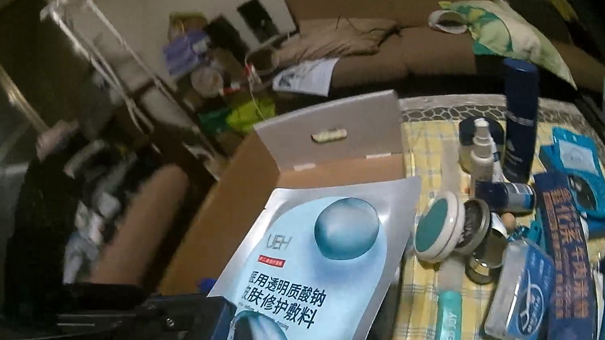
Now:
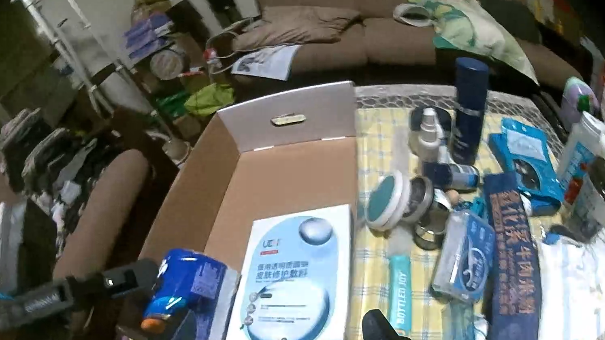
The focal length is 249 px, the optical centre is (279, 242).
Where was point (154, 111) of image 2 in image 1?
[195, 127]
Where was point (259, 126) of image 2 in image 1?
[299, 142]
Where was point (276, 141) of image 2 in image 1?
[318, 159]
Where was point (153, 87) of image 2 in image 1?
[195, 103]
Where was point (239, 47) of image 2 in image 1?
[278, 62]
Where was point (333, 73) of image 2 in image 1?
[373, 86]
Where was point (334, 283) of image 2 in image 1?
hidden
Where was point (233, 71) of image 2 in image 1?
[274, 86]
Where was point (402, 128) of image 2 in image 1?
[451, 142]
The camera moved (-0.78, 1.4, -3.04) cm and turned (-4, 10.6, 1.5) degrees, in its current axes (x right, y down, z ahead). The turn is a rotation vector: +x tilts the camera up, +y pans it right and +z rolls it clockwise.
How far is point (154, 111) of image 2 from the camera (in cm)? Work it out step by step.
Match in image 1: (195, 127)
Lens distortion: too large to triangulate
Depth ≈ 102.9 cm
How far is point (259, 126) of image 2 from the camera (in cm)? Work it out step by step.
Match in image 1: (299, 142)
Lens distortion: too large to triangulate
Depth ≈ 41.3 cm
